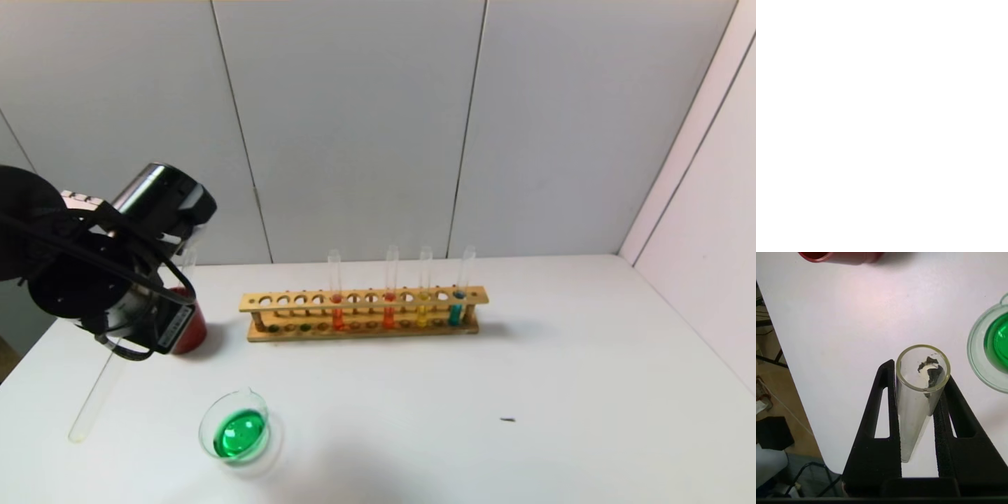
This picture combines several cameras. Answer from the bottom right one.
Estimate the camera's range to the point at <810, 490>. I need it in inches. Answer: 91.9 inches
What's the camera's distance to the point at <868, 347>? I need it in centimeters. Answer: 35.0 centimeters
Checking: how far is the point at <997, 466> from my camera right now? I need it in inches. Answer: 2.7 inches
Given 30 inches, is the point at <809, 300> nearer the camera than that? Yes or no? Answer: yes
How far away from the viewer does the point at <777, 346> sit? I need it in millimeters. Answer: 1912 millimeters
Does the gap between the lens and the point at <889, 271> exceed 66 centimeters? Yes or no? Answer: no
